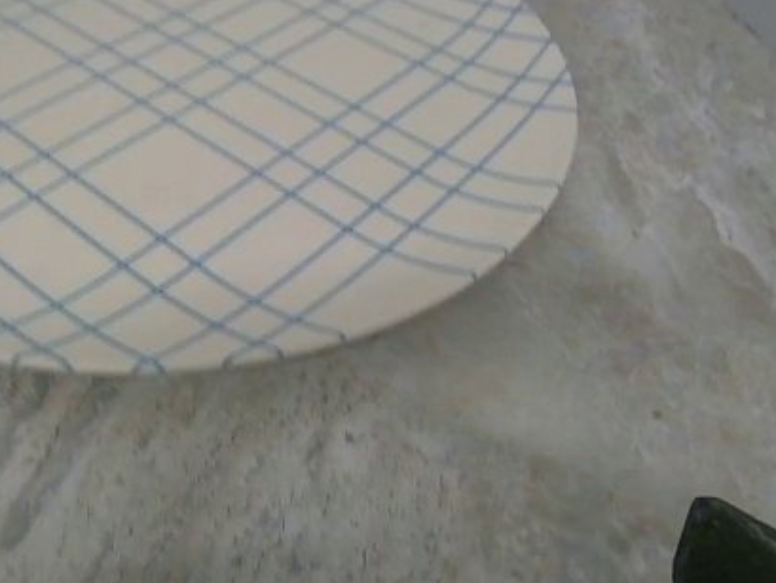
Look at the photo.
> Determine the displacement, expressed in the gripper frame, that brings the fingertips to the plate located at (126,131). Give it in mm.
54 to the left / 15 up / 141 forward
